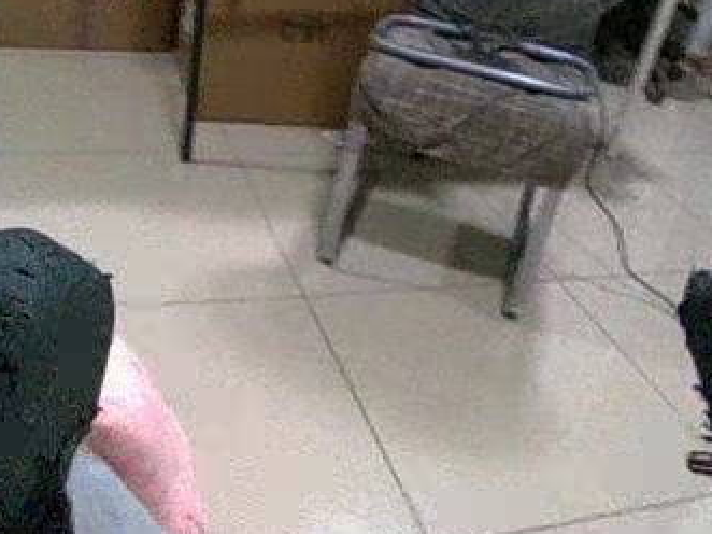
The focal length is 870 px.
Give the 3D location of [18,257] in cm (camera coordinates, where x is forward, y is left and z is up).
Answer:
(8.9, 3.5, 0.1)

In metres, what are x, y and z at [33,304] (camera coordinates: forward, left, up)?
(0.082, 0.030, -0.003)

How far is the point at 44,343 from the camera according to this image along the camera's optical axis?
0.263ft

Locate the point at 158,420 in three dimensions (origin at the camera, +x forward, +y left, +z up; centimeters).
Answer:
(90.0, 20.2, -15.6)

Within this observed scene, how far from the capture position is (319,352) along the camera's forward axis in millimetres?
1435

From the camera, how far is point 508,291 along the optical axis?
1617 millimetres

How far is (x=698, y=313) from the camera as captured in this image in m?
0.10

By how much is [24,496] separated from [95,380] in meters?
0.03

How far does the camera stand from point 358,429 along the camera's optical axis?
1.30m

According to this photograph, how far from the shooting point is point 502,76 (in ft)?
4.72

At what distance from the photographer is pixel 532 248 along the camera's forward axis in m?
1.54

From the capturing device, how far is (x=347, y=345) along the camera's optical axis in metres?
1.46

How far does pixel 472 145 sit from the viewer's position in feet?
4.68
